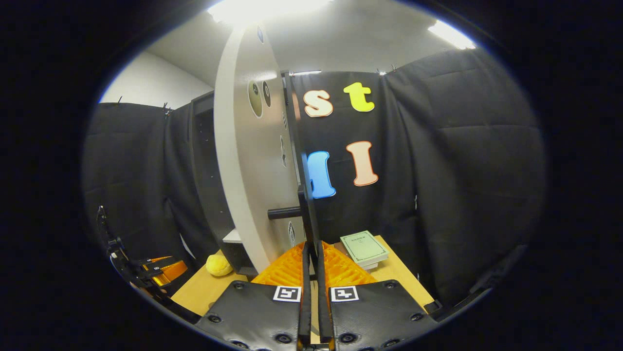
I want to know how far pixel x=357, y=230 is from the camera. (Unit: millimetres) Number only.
1010
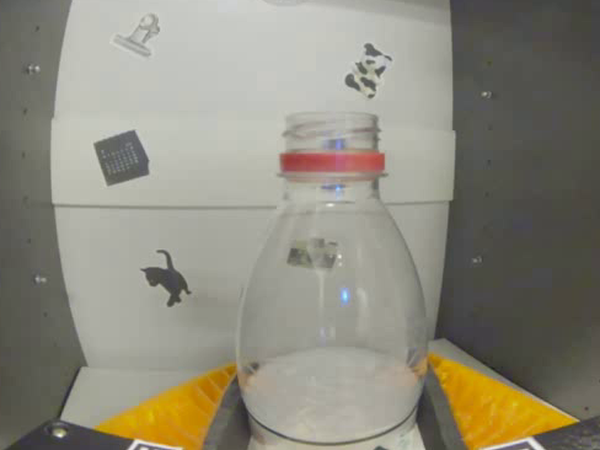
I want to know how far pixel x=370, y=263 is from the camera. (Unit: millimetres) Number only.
105
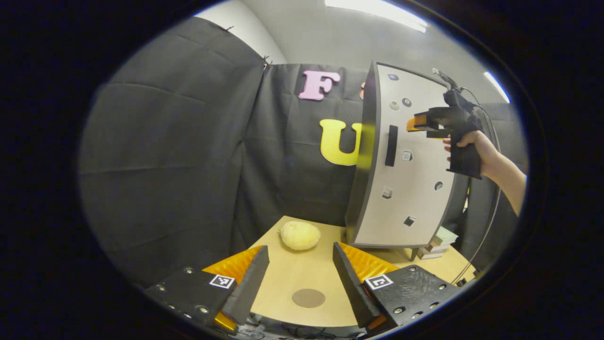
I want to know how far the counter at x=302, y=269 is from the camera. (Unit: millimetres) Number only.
502
